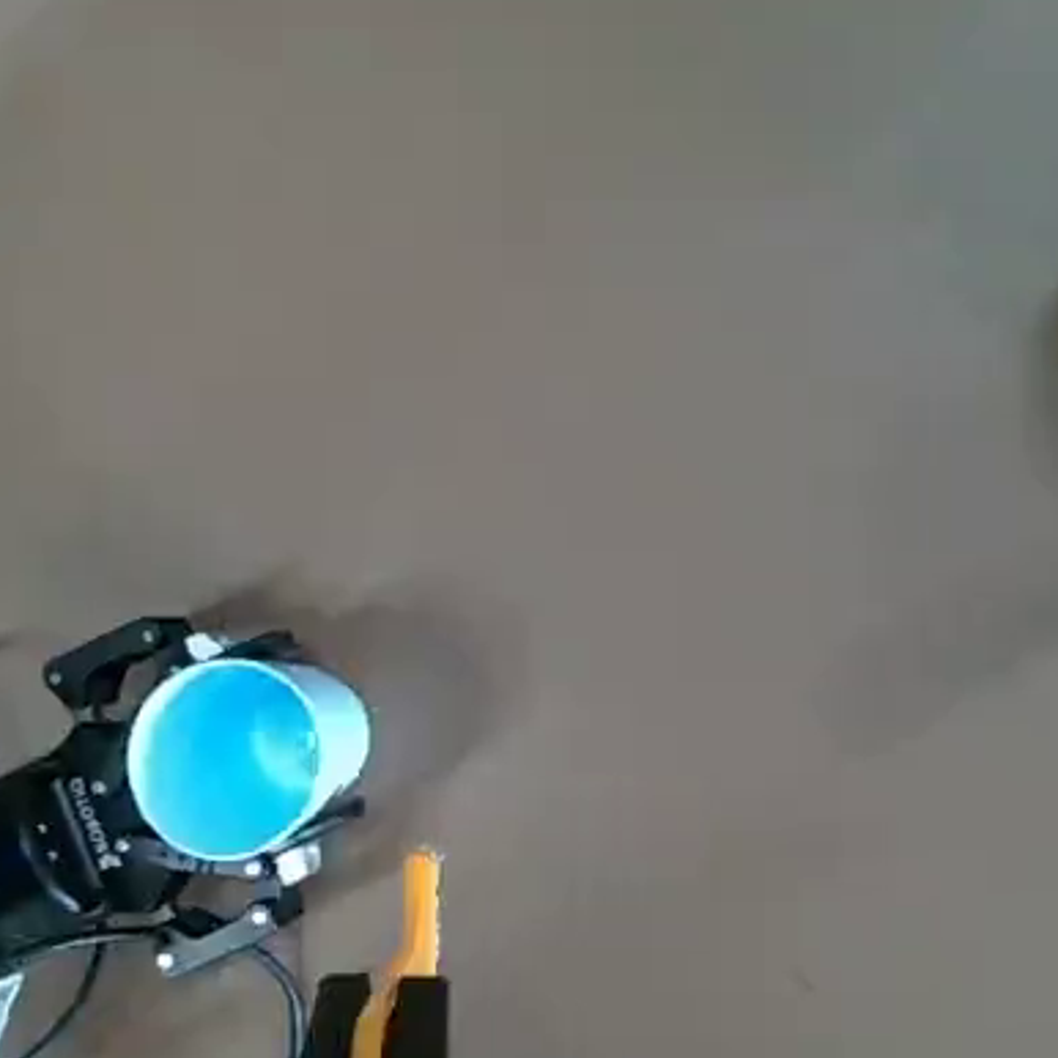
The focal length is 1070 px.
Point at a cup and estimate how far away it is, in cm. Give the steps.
Location: (242, 746)
Edges: (127, 760), (365, 760)
Size in the image = 365 - 127 = 238 px
True size: about 9.0 cm
Distance = focal length * true size / size in the image = 1070 * 9.0 / 238 = 40.5 cm
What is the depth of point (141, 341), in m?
0.480
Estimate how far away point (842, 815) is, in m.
0.406
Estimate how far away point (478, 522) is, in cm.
44.0
